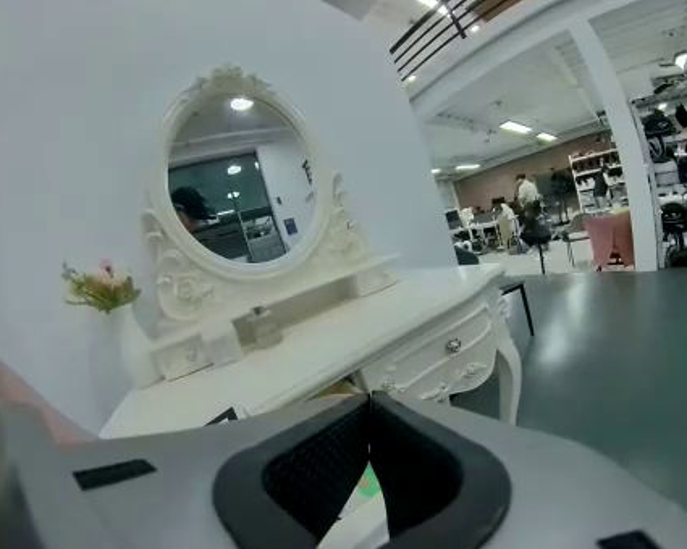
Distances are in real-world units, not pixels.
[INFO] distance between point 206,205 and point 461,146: 4.574 m
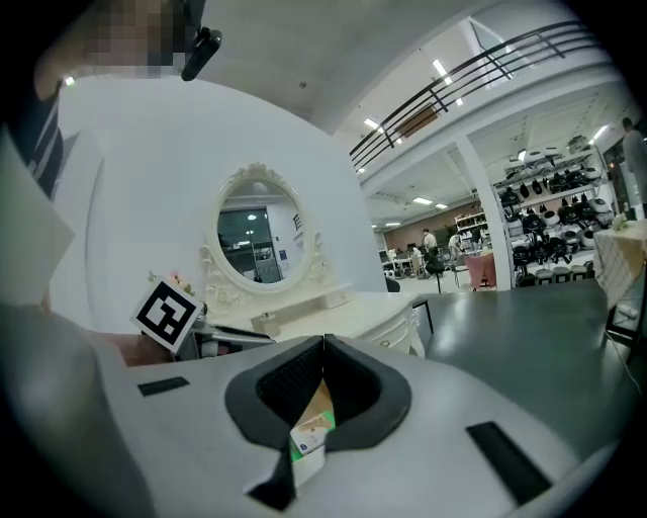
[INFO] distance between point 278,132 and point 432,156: 2.623 m
